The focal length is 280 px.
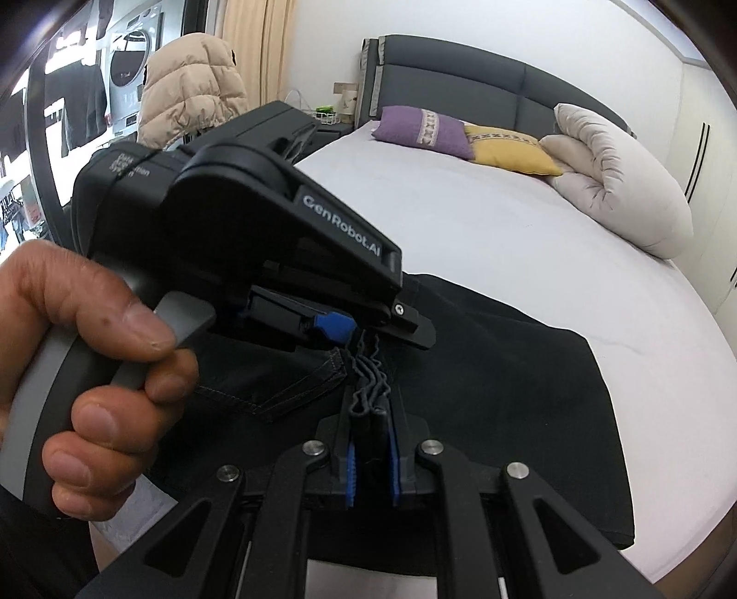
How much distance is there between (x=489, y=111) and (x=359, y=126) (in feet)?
2.95

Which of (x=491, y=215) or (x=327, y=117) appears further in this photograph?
(x=327, y=117)

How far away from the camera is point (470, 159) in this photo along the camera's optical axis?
103.1 cm

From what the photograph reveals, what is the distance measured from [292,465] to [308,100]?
2.24 m

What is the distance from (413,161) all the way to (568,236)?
544mm

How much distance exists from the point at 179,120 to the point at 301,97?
3.910 feet

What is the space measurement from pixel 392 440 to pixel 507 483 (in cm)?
4.1

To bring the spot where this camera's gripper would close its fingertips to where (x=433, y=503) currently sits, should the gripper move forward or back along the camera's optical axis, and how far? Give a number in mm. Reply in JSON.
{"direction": "back", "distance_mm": 63}

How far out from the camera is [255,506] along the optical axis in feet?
0.21

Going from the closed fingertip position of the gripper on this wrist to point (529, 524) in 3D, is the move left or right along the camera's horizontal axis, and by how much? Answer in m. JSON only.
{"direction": "right", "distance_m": 0.037}

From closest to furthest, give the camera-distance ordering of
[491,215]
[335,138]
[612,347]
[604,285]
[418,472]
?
1. [418,472]
2. [612,347]
3. [604,285]
4. [491,215]
5. [335,138]

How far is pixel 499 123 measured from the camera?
1.42 m

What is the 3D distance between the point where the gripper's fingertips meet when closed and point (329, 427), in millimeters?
34

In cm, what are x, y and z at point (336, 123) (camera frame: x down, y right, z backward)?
(-136.2, -21.2, -160.2)

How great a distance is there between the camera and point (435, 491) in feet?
0.22

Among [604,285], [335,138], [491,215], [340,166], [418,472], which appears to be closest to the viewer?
[418,472]

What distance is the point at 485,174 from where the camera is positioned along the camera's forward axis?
34.19 inches

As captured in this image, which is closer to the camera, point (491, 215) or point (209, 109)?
point (491, 215)

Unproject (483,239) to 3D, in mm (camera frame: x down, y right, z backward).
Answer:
(-147, 205, -463)

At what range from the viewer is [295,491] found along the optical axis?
0.06 meters

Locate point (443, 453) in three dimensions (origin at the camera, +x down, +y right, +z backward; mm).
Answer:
(40, 23, -79)

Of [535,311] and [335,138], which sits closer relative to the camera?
[535,311]

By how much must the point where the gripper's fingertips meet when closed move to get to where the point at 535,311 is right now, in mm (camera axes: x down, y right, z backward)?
(-51, 225, -209)

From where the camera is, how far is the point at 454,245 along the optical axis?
43.1 cm

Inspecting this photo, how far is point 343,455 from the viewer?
82mm

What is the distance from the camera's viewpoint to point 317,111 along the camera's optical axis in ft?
4.98

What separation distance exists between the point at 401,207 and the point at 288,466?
51.9cm
